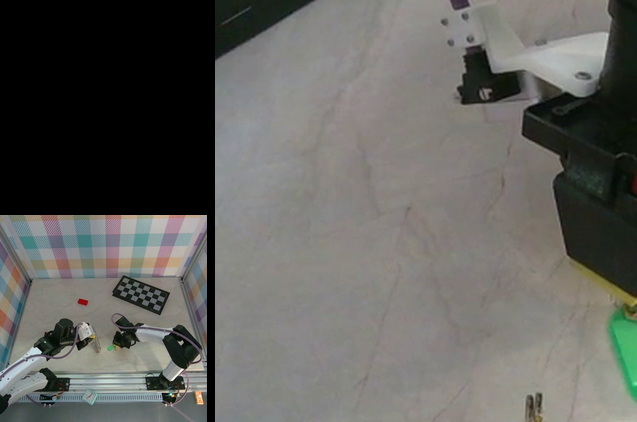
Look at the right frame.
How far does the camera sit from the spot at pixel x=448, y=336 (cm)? The spot at pixel x=448, y=336 sits about 30.3 cm away.
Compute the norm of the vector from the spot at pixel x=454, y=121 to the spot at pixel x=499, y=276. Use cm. Looks like 11.0 cm.
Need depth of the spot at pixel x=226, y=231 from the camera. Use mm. That's 378 mm.
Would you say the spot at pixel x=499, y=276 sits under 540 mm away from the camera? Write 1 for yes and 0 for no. 1
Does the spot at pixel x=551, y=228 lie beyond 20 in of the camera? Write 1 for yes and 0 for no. 0
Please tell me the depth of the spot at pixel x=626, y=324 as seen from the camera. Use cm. Depth: 27.8 cm.
